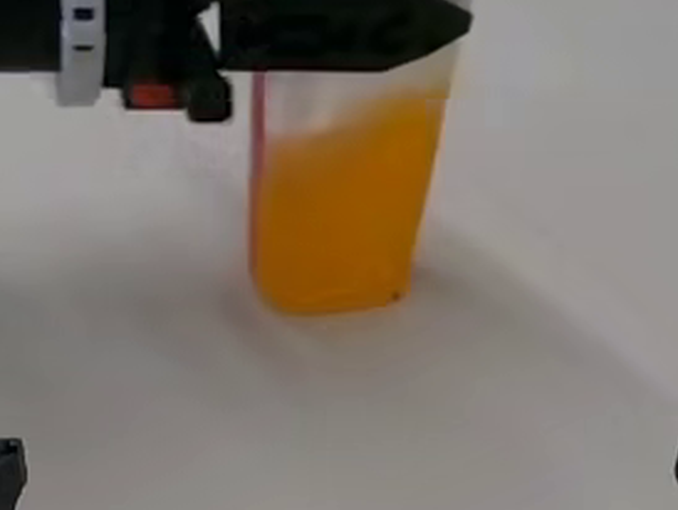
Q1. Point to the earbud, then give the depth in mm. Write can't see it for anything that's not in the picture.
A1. can't see it

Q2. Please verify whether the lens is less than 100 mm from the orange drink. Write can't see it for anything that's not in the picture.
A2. No

